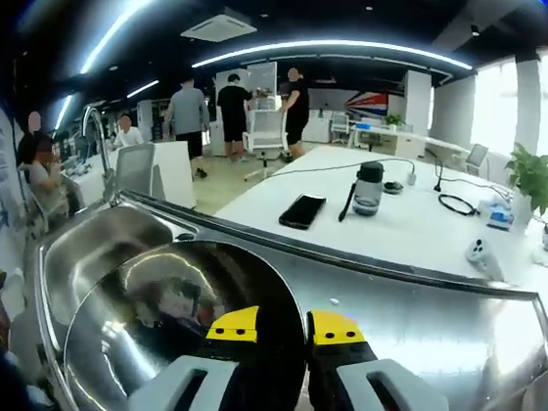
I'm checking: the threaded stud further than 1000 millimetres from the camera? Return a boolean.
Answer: not in this picture
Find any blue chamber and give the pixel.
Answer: not visible
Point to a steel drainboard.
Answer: x=427, y=326
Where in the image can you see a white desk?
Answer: x=406, y=227
